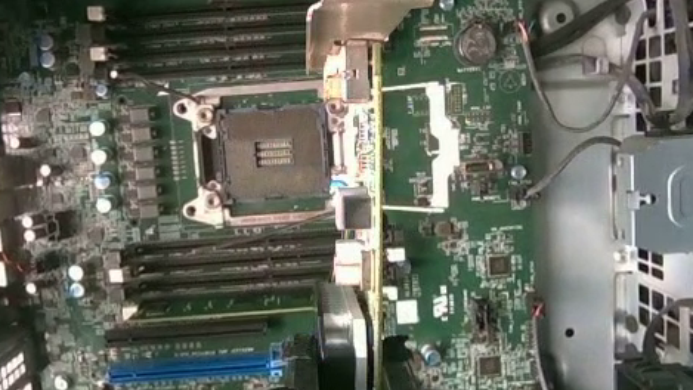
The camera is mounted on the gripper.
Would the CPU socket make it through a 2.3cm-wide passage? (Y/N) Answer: N
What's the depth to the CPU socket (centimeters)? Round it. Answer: about 32cm
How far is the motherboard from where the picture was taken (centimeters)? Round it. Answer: about 32cm
